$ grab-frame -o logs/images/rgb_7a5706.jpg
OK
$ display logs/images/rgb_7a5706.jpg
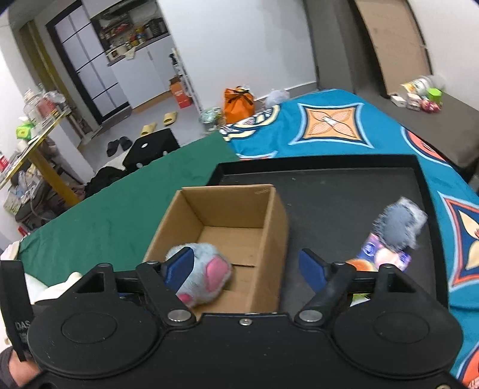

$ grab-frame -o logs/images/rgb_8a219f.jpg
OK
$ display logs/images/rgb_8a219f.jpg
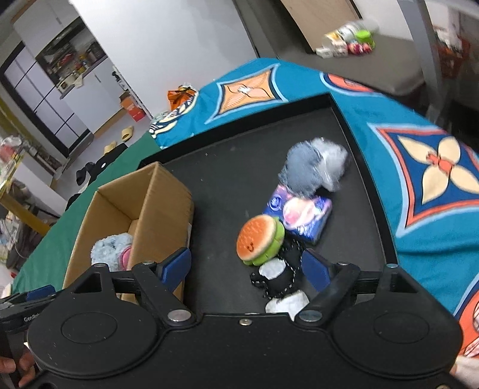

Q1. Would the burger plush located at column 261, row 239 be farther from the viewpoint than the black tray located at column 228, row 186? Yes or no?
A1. No

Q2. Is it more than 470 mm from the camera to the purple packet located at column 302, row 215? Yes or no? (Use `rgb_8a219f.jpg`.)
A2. No

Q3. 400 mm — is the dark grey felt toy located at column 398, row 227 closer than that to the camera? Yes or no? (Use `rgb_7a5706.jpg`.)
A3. Yes

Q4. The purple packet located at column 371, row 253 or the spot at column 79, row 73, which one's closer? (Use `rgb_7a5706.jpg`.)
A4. The purple packet located at column 371, row 253, it seems.

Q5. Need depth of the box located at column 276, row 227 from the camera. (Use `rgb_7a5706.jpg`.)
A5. The box located at column 276, row 227 sits about 267 mm away.

